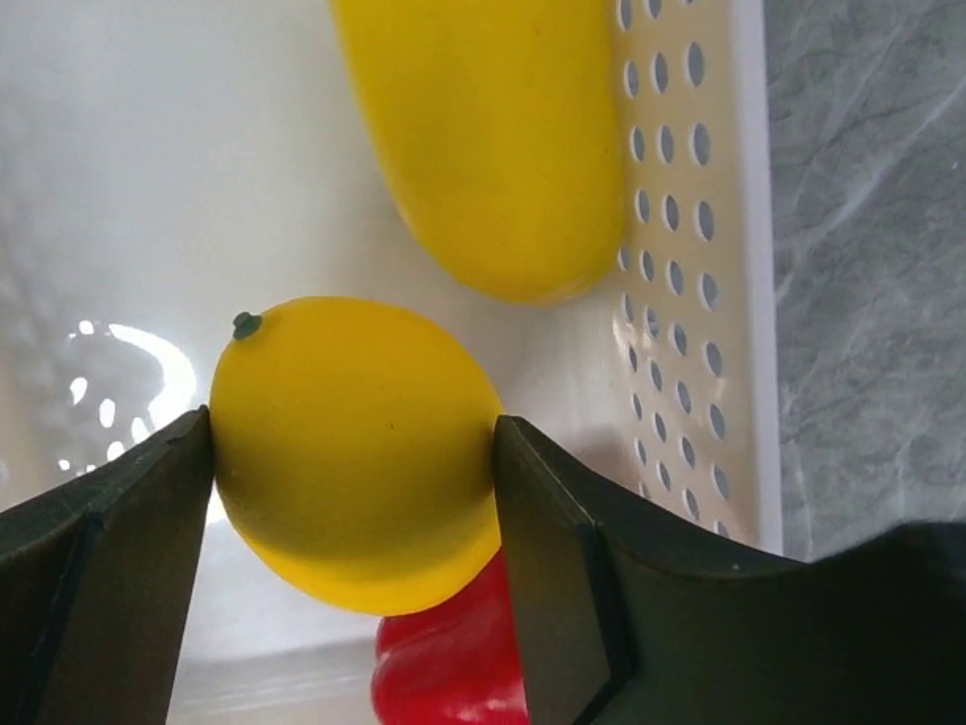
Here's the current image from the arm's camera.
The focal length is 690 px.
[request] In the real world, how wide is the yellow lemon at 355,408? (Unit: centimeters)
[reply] 5.6cm.
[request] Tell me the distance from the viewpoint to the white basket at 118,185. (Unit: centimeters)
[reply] 20.1cm.
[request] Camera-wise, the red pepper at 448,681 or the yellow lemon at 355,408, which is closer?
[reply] The yellow lemon.
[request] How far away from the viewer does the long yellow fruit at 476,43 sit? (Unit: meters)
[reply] 0.141m.
